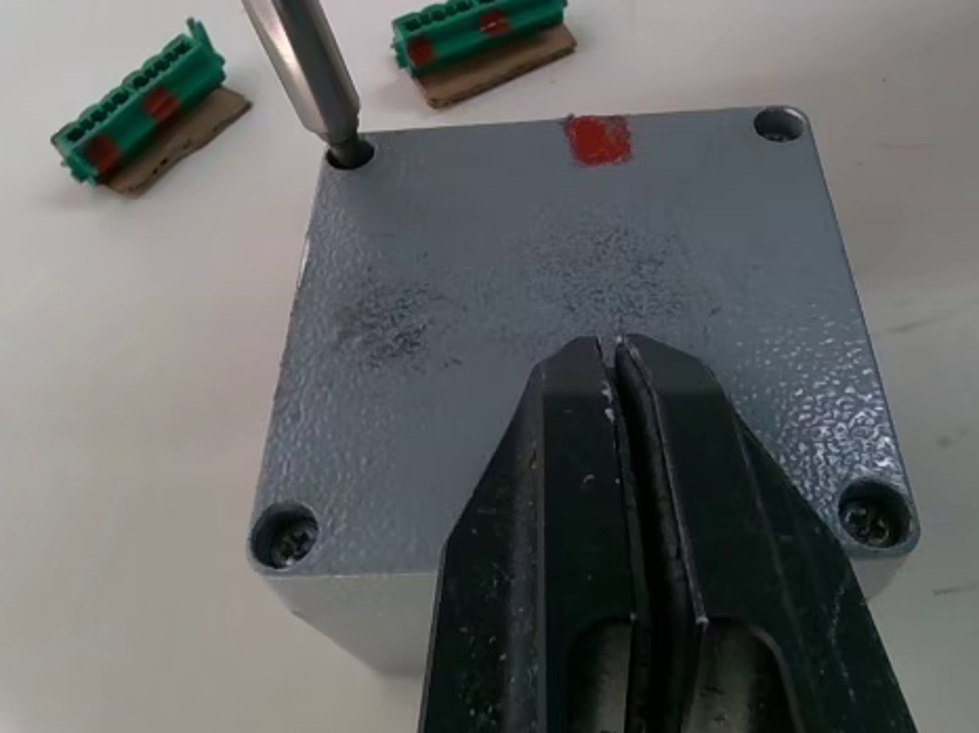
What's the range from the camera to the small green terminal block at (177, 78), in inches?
8.1 in
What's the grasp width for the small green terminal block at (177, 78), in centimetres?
1.4 cm
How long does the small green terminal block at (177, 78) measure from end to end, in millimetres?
46 mm
